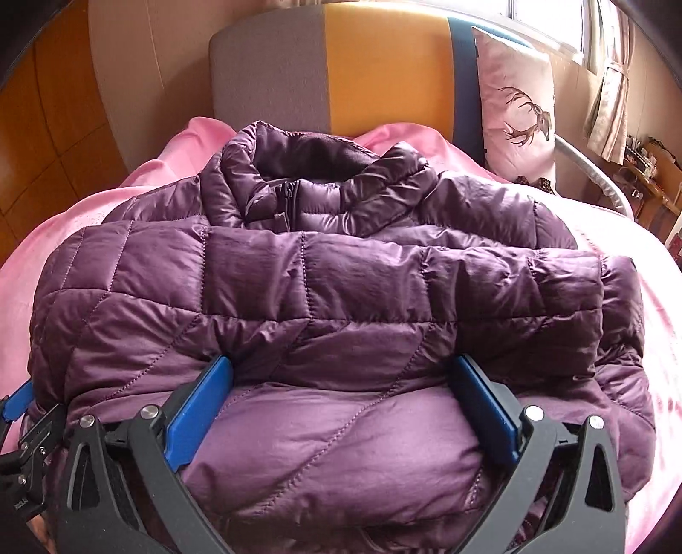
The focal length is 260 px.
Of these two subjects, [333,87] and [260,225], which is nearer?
[260,225]

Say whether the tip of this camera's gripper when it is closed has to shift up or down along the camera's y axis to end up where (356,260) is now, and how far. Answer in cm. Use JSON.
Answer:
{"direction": "up", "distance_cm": 4.6}

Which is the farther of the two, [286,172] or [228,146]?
[286,172]

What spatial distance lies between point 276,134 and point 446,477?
24.8 centimetres

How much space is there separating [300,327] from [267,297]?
0.018m

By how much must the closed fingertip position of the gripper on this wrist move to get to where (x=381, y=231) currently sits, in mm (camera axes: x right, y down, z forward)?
(22, -68, 17)

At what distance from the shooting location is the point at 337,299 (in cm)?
9.9

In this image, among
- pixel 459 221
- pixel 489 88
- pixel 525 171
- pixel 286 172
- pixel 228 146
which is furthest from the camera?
pixel 525 171

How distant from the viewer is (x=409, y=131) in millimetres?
593

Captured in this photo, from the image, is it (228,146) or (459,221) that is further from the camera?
(228,146)

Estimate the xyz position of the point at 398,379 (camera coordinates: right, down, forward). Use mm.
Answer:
(22, 36, 96)

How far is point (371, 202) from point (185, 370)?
13.2cm

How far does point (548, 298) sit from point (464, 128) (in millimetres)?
770

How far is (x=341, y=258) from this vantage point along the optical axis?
0.103m

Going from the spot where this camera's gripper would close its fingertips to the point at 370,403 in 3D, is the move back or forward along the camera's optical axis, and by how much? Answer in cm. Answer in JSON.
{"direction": "back", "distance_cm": 3.8}

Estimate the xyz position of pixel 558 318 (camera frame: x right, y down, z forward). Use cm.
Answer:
(9.1, 1.4, 8.1)

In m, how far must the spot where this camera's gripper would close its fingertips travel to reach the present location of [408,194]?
0.102

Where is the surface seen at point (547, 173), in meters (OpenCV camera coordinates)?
(0.642, -0.352, 0.573)

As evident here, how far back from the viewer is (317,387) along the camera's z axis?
0.098m

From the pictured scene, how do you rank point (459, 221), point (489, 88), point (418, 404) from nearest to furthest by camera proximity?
point (418, 404) → point (459, 221) → point (489, 88)

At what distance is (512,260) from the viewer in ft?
0.325

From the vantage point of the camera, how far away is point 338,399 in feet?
0.305

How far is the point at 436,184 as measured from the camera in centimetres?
14.9

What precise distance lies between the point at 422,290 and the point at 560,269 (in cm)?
7.0

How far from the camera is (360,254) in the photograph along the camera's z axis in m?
0.104

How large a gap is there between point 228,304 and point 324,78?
0.749 m

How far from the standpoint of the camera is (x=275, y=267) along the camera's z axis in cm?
10.3
